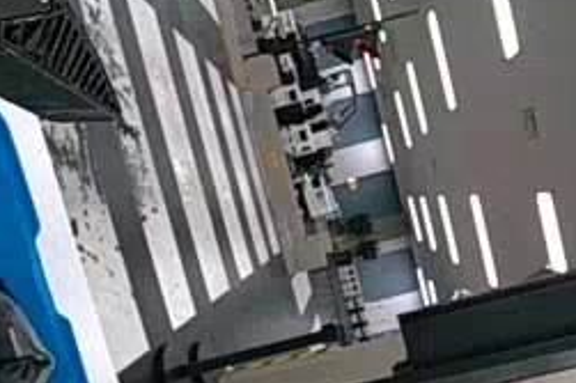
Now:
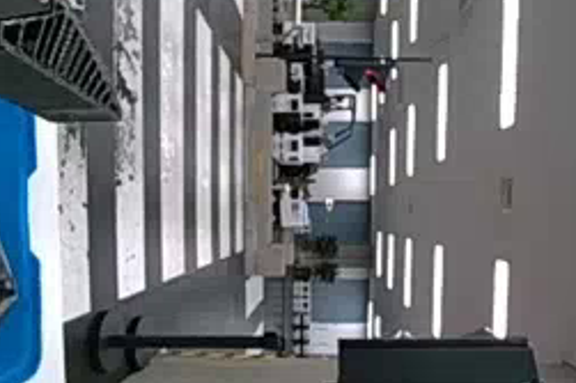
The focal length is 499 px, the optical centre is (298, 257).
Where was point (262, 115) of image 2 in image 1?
[264, 115]
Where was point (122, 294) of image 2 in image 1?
[176, 324]
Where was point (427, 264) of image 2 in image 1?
[467, 217]
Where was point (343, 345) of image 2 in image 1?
[402, 320]
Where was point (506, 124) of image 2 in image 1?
[511, 54]
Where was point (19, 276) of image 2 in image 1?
[51, 342]
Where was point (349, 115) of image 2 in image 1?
[350, 90]
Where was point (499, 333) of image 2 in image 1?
[560, 268]
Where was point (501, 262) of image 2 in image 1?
[543, 195]
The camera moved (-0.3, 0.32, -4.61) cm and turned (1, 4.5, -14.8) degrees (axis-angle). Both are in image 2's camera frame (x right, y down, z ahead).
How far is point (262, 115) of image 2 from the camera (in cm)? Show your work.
Match in image 1: (264, 115)
Lens distortion: small
Corrected for the turn = (264, 115) rotated by (-1, -4.5, 14.8) degrees = (262, 115)
Parallax in x = 262 - 262 = 0 px, too small to triangulate
Depth by eye ≈ 762.1 cm
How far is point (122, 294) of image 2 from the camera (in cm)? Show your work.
Match in image 1: (176, 324)
Lens distortion: small
Corrected for the turn = (176, 324) rotated by (-1, -4.5, 14.8) degrees = (119, 295)
Parallax in x = 119 - 122 = -3 px, too small to triangulate
Depth by eye ≈ 277.5 cm
